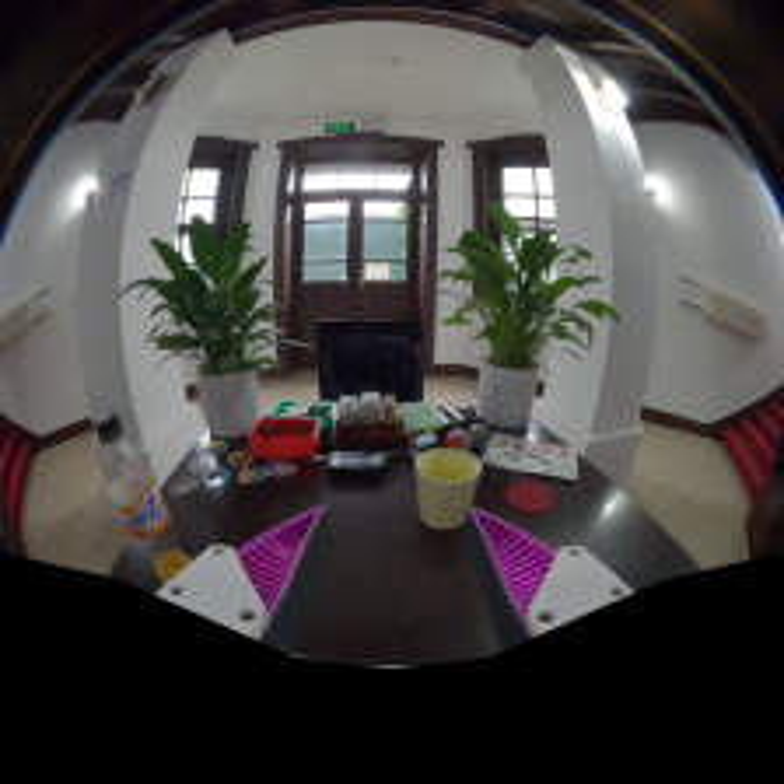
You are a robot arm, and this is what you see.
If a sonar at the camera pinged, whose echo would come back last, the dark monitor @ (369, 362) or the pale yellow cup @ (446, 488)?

The dark monitor.

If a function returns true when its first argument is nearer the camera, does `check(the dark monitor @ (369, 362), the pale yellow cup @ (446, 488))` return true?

No.

